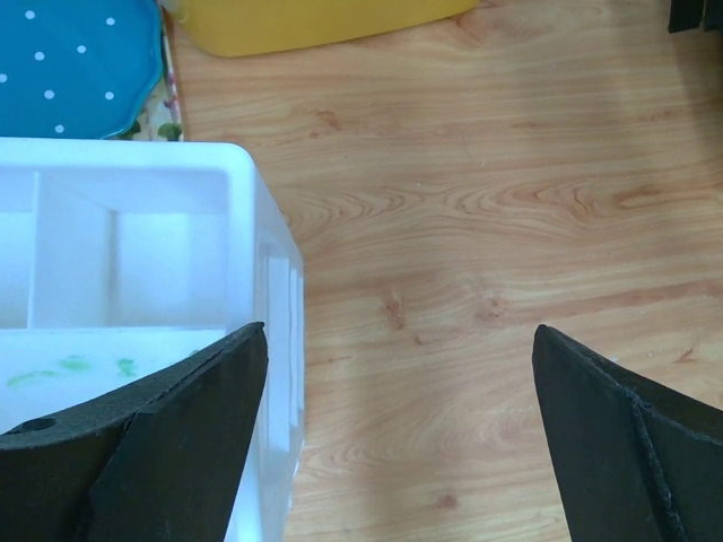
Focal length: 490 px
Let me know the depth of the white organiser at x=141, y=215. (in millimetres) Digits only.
223
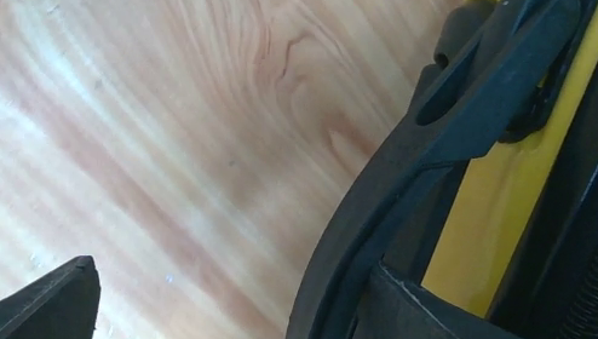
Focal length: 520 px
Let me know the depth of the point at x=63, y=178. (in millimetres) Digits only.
226
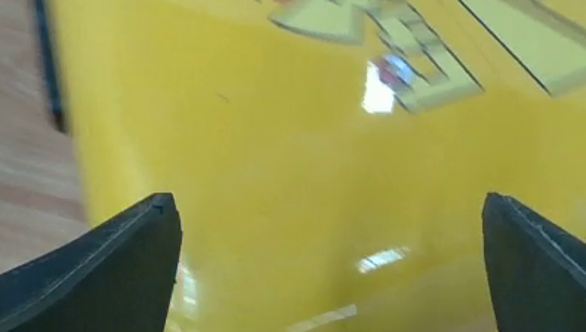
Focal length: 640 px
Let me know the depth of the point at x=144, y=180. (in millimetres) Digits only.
239
